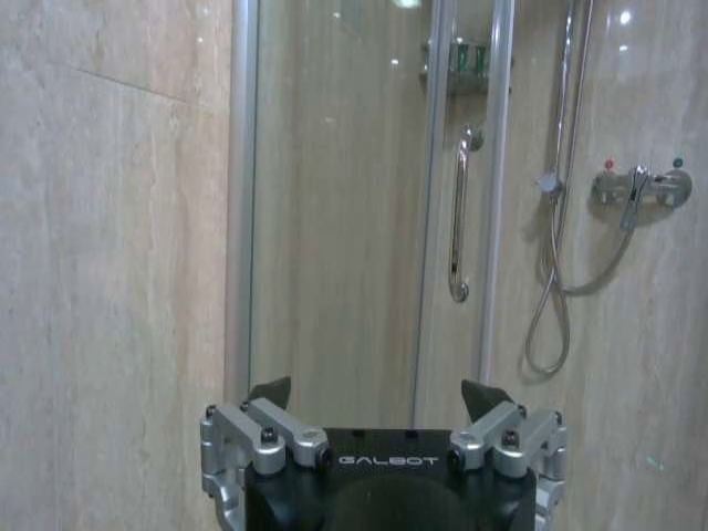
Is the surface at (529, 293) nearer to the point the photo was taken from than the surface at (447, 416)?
no
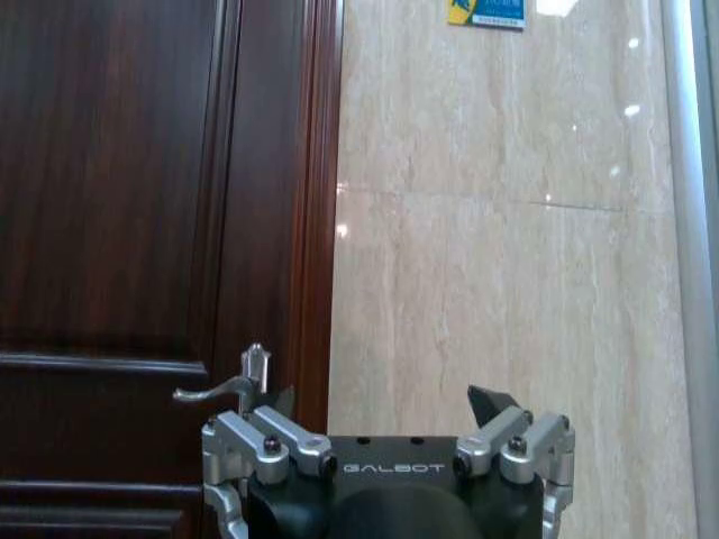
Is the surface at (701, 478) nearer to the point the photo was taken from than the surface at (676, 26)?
yes
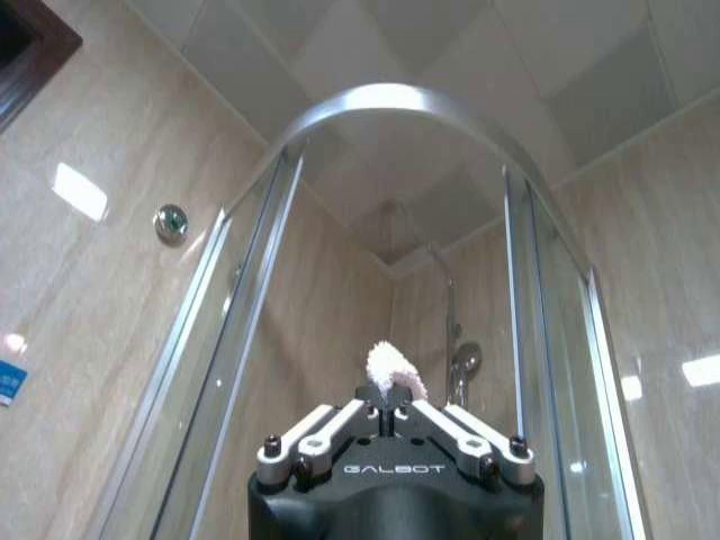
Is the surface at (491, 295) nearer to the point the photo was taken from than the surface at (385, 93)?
no
